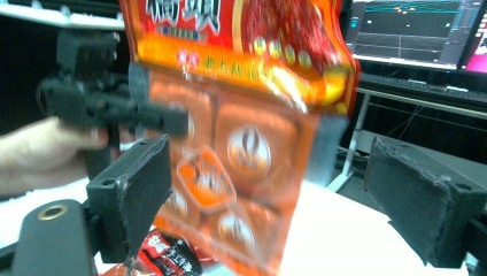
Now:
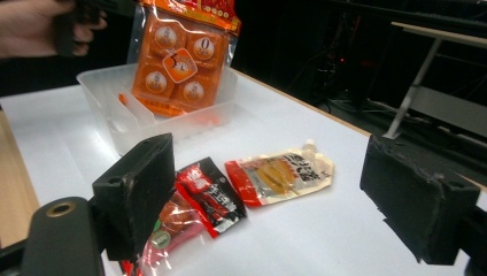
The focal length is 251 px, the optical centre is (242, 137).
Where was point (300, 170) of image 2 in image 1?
hidden
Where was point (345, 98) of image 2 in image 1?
hidden
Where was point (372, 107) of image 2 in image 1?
hidden
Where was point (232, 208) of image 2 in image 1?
[188, 268]
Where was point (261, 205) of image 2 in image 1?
[214, 261]
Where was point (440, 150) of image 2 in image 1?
hidden
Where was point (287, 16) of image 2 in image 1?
hidden
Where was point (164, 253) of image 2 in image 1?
out of view
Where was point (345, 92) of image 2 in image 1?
hidden
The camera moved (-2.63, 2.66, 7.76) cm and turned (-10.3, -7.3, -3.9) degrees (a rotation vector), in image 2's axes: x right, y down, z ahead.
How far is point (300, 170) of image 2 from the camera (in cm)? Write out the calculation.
Same point in image 1: hidden, so can't triangulate
Estimated depth ≈ 36.6 cm
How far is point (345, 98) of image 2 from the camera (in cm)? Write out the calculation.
Same point in image 1: hidden, so can't triangulate
Estimated depth ≈ 211.1 cm
